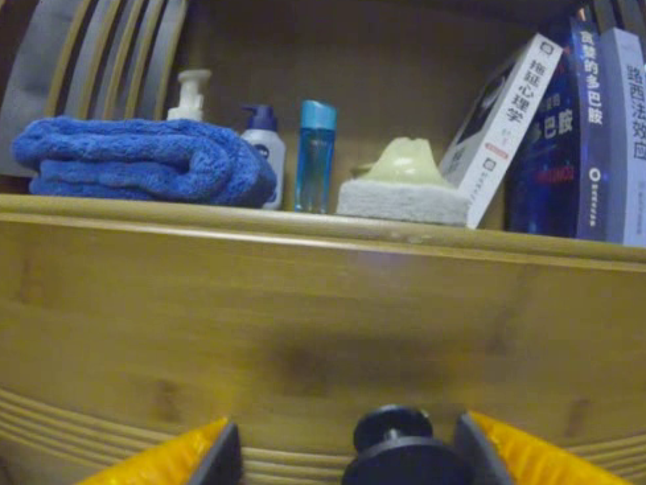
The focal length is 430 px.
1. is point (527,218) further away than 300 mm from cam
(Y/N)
Y
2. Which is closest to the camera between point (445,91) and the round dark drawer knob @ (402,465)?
round dark drawer knob @ (402,465)
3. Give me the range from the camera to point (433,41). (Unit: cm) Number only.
53.6
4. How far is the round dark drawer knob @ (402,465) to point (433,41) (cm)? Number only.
59.8
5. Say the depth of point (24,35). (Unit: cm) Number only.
22.2
